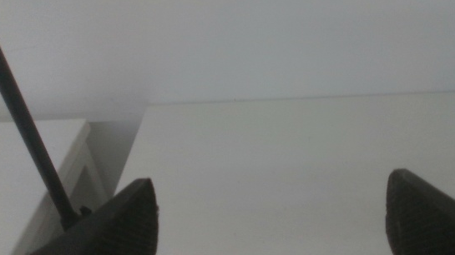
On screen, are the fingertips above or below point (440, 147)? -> below
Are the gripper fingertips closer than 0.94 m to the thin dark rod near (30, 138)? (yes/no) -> yes
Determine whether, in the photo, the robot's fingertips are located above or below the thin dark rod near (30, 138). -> below
